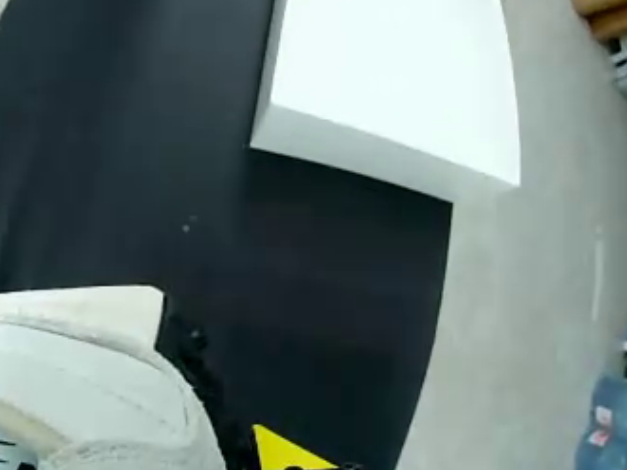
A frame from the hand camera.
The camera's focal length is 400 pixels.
Looking at this photo, what's the depth of the spot at pixel <413, 80>, in centimeters? Answer: 40.1 centimetres
Range to the spot at pixel <93, 55>, in centimeters? Answer: 43.1 centimetres
delta depth the spot at pixel <343, 319> vs the spot at pixel <438, 131>, in centimeters? Answer: 10.2 centimetres
Relative to the camera, is the spot at pixel <370, 129> farther off than the spot at pixel <501, 129>? Yes or no? Answer: no
Given 16 centimetres, is the spot at pixel <10, 162> nearer the camera than that? Yes or no? Answer: no
Tell me how far it is between the spot at pixel <413, 80> and the spot at pixel <370, 129>. Measure in centimeters. Answer: 8.8 centimetres
Work out how far the spot at pixel <343, 319> is from the spot at pixel <10, 162>. Measure in centimeters. Answer: 47.0 centimetres
